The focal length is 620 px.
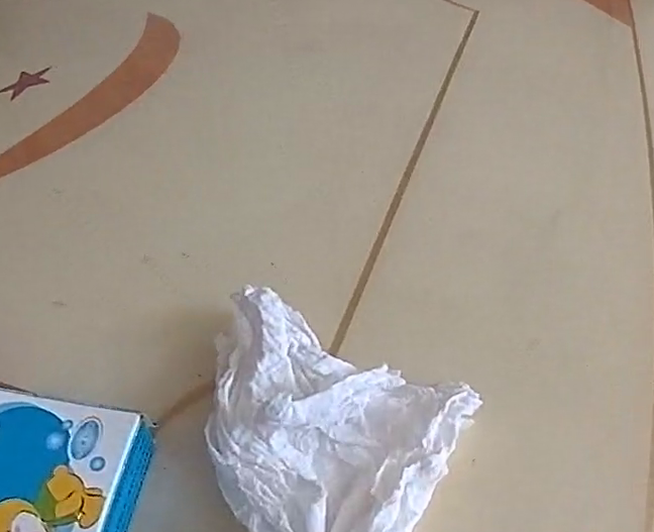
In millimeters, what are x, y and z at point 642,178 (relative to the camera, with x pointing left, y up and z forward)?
(-135, 44, 244)

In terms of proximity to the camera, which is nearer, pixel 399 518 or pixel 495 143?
pixel 399 518

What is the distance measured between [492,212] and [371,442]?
0.114 meters

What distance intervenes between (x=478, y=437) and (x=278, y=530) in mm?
63

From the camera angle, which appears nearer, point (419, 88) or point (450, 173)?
point (450, 173)

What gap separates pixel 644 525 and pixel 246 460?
4.26 inches

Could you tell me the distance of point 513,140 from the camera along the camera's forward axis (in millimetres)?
261

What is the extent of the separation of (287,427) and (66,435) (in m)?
0.058

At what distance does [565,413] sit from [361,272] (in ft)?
0.265

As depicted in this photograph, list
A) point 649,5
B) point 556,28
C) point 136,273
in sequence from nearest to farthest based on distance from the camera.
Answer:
point 136,273 → point 556,28 → point 649,5

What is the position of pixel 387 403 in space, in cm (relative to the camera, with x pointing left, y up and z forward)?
(-1.5, -3.5, 15.5)

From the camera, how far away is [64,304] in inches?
8.16

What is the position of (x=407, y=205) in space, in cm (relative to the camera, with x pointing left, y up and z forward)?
(-3.0, 2.3, 23.1)

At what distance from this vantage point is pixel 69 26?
40.2 centimetres

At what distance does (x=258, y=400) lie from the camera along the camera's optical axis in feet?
0.508

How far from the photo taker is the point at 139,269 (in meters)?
0.216

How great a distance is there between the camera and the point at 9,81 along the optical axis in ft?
1.150

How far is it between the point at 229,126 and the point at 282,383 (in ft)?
0.510

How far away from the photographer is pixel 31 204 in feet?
0.825

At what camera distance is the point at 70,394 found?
18.0 cm

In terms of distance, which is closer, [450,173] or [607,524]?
[607,524]

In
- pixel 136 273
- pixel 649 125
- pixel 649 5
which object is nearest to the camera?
pixel 136 273

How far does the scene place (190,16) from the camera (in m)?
0.381
